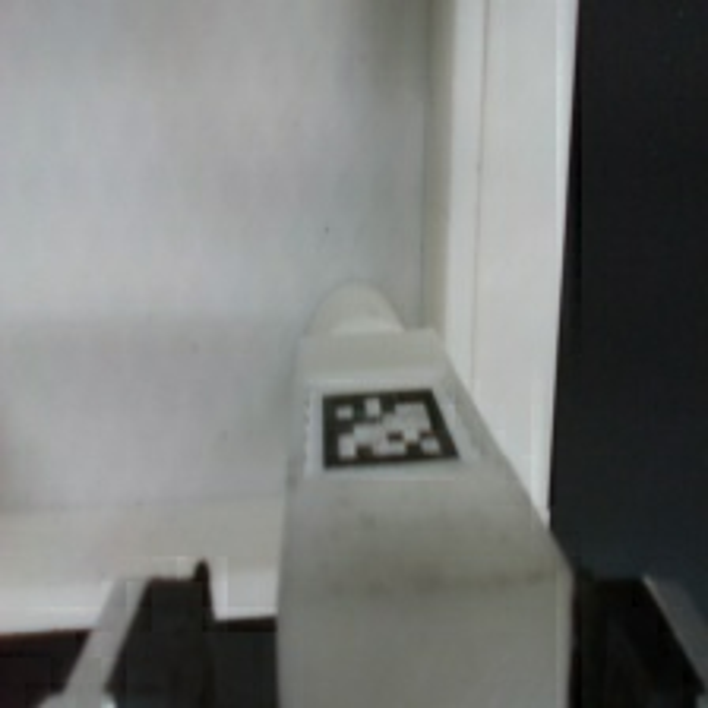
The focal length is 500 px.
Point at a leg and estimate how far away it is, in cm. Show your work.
Position in the image: (396, 523)
Edge pixels: (289, 496), (526, 496)
Size in the image = 526 − 289 = 237 px
True size ≈ 3.2 cm
Depth = focal length × true size ÷ size in the image = 500 × 3.2 ÷ 237 = 6.8 cm
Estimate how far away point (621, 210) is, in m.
0.149
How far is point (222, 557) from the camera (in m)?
0.125
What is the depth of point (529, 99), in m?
0.114
